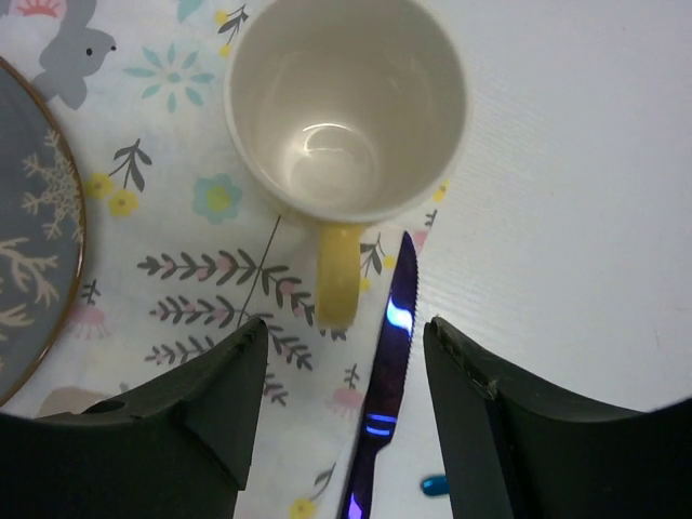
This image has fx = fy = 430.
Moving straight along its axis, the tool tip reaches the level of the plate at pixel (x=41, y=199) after 0.074 metres.
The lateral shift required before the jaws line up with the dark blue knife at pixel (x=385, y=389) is 0.021 metres to the right.
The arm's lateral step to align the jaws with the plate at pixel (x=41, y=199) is 0.144 metres to the left.
